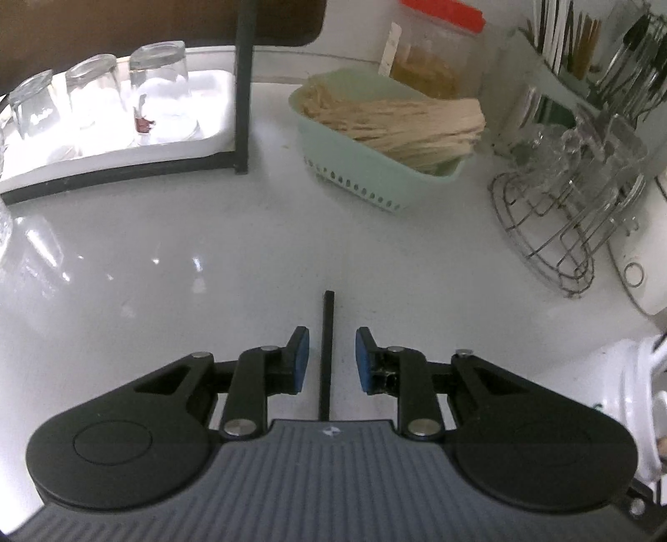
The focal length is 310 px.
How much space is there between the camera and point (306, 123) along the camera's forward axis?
0.197 metres

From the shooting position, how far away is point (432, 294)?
0.725 ft

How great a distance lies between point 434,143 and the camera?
215mm

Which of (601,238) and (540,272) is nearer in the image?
(540,272)

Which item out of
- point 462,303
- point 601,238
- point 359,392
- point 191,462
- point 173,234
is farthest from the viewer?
point 601,238

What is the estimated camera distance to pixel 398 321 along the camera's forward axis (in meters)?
0.203

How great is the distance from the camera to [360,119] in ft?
0.727

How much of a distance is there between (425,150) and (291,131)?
0.138 meters

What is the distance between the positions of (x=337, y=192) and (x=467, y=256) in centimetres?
12.3

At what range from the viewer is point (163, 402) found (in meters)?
0.062

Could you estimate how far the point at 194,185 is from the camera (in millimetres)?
227

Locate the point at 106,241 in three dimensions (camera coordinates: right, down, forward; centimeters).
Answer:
(-16.6, -1.6, 18.5)

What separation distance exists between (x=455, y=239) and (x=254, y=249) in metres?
0.168

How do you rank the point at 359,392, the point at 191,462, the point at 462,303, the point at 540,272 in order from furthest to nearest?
the point at 540,272 > the point at 462,303 > the point at 359,392 > the point at 191,462

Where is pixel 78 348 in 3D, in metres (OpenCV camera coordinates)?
(-0.160, 0.054, 0.142)

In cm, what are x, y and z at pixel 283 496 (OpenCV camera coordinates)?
(-0.8, 3.8, 4.0)

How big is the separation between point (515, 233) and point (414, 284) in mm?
150

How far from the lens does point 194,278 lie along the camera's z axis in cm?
18.8

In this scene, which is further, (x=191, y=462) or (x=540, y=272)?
(x=540, y=272)

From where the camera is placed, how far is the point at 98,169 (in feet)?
0.645

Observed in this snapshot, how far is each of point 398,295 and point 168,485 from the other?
0.192 m

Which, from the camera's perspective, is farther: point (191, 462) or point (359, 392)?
point (359, 392)

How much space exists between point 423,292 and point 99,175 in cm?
27.6
